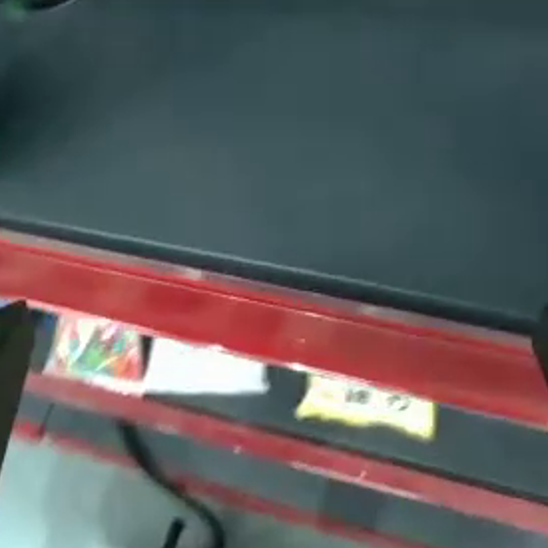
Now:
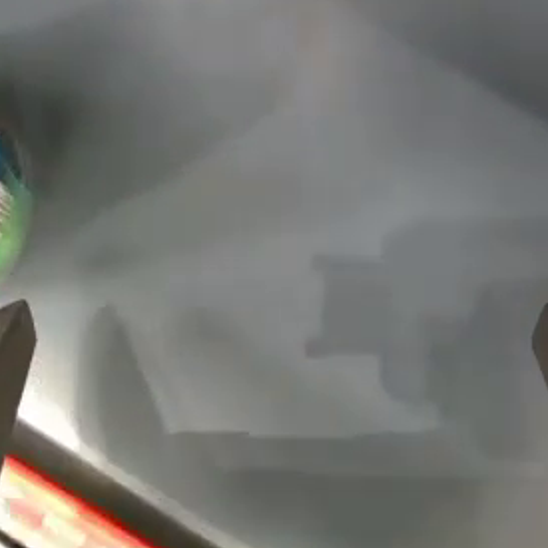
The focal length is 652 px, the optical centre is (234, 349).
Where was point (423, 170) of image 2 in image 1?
[167, 61]
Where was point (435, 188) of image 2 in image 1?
[174, 66]
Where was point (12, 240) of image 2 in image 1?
out of view
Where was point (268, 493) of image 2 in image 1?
[116, 216]
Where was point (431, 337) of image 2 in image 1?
[183, 127]
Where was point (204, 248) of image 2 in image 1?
[72, 131]
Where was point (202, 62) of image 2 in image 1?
[59, 60]
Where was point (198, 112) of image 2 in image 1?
[61, 80]
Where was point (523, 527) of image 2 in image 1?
[243, 190]
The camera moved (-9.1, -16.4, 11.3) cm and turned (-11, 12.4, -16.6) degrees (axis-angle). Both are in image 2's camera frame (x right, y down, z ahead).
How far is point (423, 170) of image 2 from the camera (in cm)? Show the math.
In image 1: (167, 61)
Lens distortion: small
Corrected for the turn = (167, 61) rotated by (11, -12.4, 16.6) degrees = (124, -148)
Parallax in y = -148 - 170 = -318 px
Pixels from centre = -148 - 349 = -497 px
Depth = (focal length · move down - pixels from centre · move ahead) / parallax = (652 · (-16.4) - (-497) · 11.3) / (-318) = (-10692.8 - (-5616.1)) / (-318) = -5076.7 / (-318) = 16.0 cm
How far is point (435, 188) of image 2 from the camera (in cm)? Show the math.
In image 1: (174, 66)
Lens distortion: small
Corrected for the turn = (174, 66) rotated by (11, -12.4, 16.6) degrees = (131, -138)
Parallax in y = -138 - 188 = -326 px
Pixels from centre = -138 - 349 = -487 px
Depth = (focal length · move down - pixels from centre · move ahead) / parallax = (652 · (-16.4) - (-487) · 11.3) / (-326) = (-10692.8 - (-5503.1)) / (-326) = -5189.7 / (-326) = 15.9 cm
